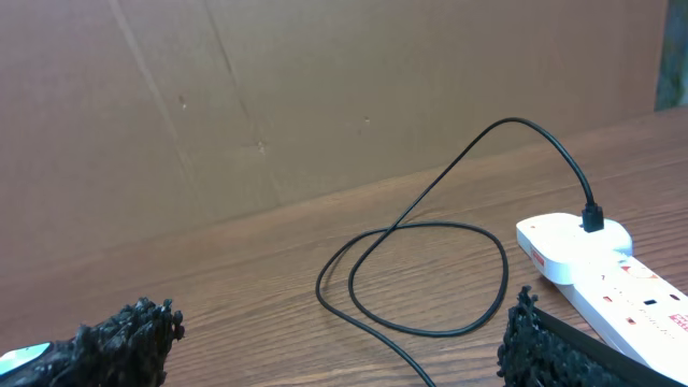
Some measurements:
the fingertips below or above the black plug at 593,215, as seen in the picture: Below.
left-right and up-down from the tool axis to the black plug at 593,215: Right 23 cm / down 8 cm.
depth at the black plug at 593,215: 31 cm.
